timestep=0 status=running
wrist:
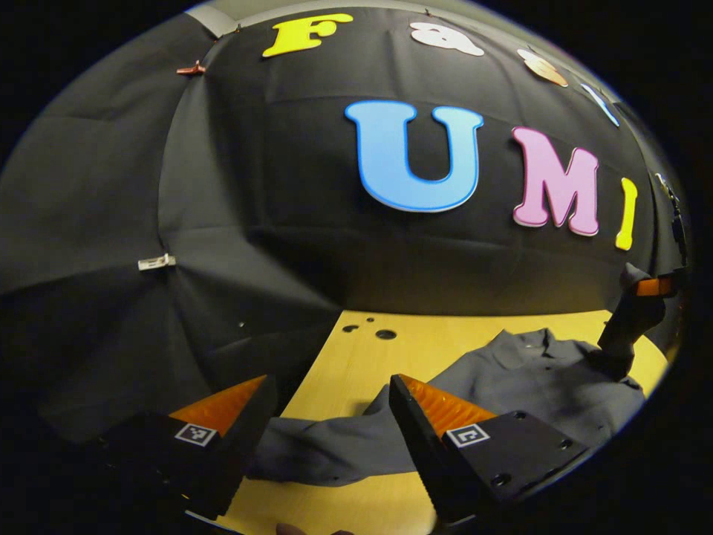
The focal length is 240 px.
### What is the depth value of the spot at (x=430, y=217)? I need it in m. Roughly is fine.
0.53

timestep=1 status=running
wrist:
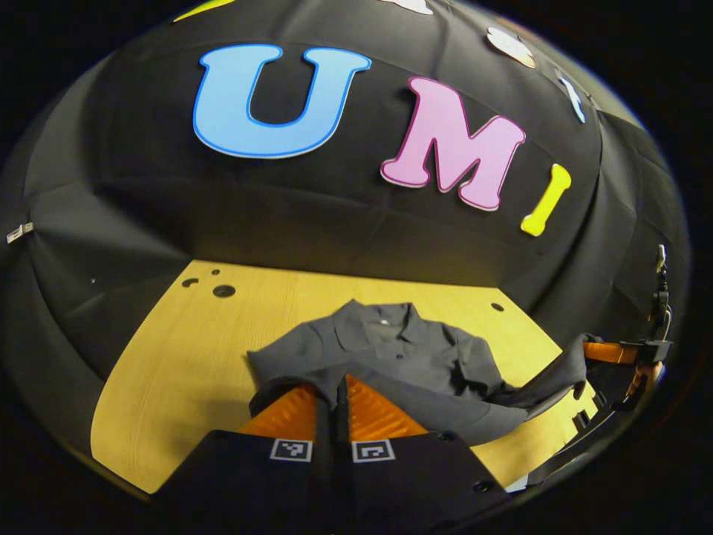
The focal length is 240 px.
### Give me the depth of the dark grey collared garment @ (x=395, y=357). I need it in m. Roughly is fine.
0.42

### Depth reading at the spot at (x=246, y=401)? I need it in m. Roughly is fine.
0.27

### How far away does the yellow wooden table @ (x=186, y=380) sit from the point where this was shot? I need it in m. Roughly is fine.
0.26

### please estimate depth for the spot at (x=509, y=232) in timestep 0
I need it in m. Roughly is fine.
0.52

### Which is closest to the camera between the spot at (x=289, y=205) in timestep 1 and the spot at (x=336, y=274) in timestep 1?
spot at (x=289, y=205) in timestep 1

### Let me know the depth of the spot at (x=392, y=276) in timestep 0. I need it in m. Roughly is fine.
0.62

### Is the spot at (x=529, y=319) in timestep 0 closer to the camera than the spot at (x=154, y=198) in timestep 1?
No.

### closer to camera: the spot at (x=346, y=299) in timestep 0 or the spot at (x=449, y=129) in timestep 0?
spot at (x=449, y=129) in timestep 0

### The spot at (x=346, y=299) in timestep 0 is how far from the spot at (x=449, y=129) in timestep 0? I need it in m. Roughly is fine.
0.58

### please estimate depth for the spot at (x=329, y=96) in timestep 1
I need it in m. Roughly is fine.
0.33

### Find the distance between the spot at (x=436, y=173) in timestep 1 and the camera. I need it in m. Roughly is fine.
0.48

